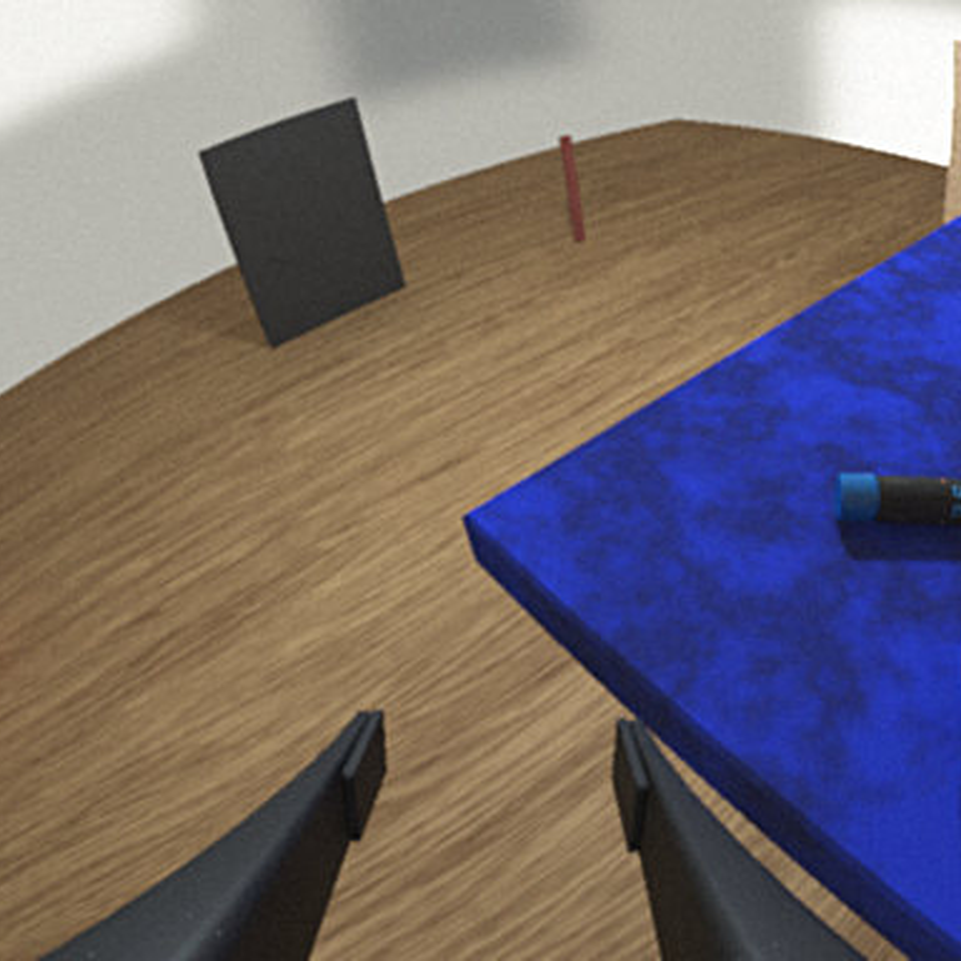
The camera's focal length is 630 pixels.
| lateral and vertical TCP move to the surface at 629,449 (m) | right by 0.05 / up by 0.05 |
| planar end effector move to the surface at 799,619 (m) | right by 0.09 / up by 0.01 |
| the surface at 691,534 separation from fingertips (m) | 0.12 |
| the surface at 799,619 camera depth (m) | 0.18 |
